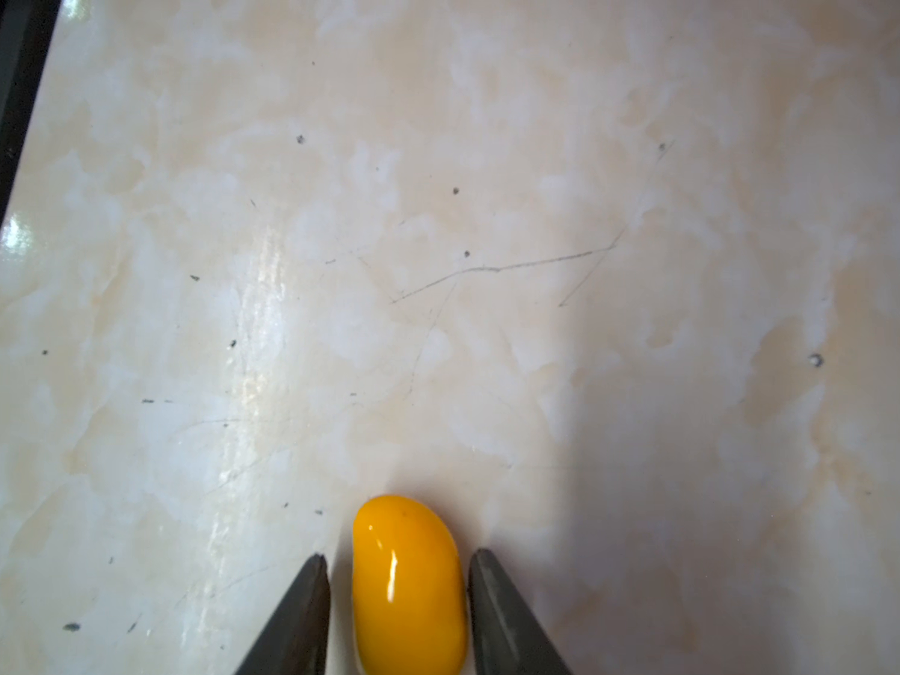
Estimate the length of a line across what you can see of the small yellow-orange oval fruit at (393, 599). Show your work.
Real size ≈ 2.4 cm
Edge pixels: (353, 602), (464, 594)
Apparent size = √((464 − 353)² + (602 − 594)²) = 111 px
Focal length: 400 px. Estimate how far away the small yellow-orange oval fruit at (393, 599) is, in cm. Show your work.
Distance from the camera = focal length × real size / apparent size = 400 × 2.4 / 111 = 8.6 cm
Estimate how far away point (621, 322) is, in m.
0.108
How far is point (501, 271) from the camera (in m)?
0.111
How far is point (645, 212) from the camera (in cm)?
11.2
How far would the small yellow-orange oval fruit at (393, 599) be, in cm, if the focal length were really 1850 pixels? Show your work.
Distance from the camera = focal length × real size / apparent size = 1850 × 2.4 / 111 = 40.0 cm
